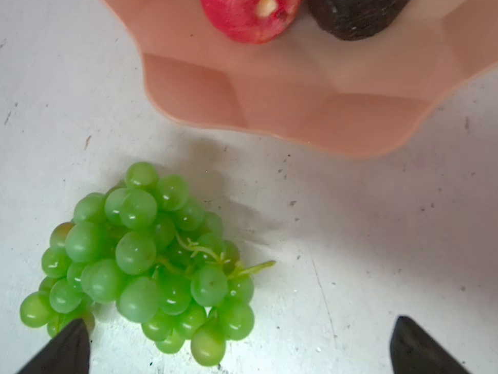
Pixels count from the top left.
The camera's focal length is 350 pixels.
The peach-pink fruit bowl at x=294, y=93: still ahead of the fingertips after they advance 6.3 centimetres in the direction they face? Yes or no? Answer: yes
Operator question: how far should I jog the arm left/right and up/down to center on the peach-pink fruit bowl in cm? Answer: To aim the arm at the peach-pink fruit bowl, jog it 3.6 centimetres right and 2.1 centimetres up.
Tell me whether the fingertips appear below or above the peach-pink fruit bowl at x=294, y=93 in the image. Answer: The fingertips appear below the peach-pink fruit bowl at x=294, y=93 in the image.
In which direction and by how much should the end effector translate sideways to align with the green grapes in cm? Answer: Measured left/right from the fingertips, the green grapes sit 4.1 centimetres left.
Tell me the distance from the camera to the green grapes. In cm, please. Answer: The camera sees the green grapes at a depth of 15.8 centimetres.
